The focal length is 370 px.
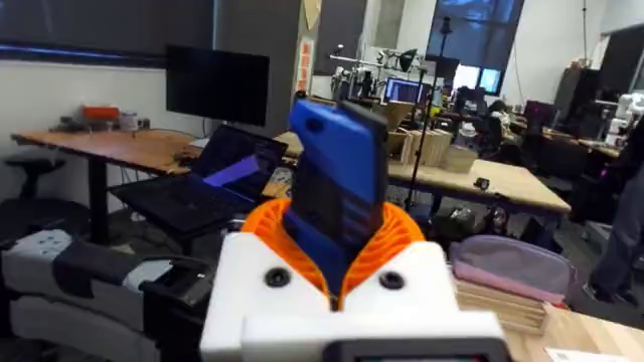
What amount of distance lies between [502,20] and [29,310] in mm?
6821

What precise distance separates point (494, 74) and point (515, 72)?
1.104ft

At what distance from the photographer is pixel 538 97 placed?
240.13 inches

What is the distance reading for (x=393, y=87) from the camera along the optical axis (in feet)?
16.339

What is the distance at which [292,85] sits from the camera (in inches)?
121.24

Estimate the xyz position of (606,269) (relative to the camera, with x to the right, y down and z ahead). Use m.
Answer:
(2.056, 0.692, 2.704)

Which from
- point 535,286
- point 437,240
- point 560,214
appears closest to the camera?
point 535,286

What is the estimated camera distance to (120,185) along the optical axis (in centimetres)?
102.9

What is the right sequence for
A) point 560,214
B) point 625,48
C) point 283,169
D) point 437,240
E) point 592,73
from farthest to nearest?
point 592,73
point 625,48
point 437,240
point 560,214
point 283,169

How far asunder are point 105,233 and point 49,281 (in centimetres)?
228.5

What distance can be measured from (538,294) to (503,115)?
20.338ft

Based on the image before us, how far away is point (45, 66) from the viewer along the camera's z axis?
6.023 ft

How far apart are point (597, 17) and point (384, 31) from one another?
322.8 cm

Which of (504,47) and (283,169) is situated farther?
(504,47)

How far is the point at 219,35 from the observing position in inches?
123.66

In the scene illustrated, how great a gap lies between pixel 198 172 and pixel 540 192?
1.949 meters

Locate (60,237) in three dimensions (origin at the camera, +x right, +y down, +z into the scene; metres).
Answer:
(-0.305, 0.071, 0.422)

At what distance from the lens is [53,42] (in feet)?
6.094

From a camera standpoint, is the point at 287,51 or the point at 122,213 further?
the point at 287,51

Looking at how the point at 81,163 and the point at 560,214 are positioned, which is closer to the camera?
the point at 560,214

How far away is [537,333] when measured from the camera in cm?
73.0

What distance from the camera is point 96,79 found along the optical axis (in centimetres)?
208.6

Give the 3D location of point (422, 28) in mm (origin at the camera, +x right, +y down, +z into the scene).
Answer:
(1589, -2468, 6142)
